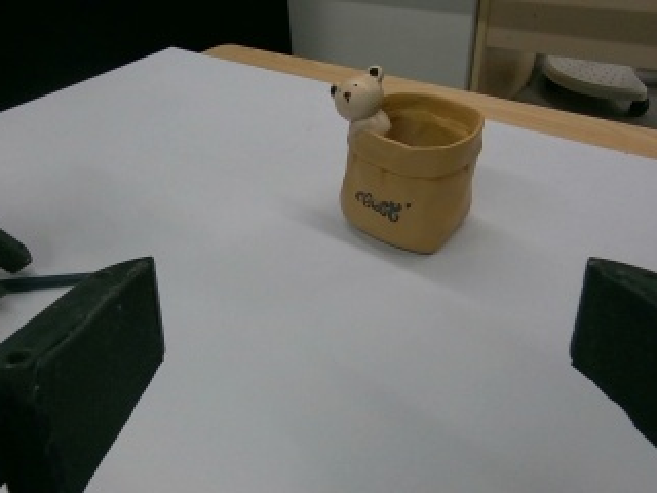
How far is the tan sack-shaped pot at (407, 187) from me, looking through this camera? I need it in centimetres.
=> 25.0 cm
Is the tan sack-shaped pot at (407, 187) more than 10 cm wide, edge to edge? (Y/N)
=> N
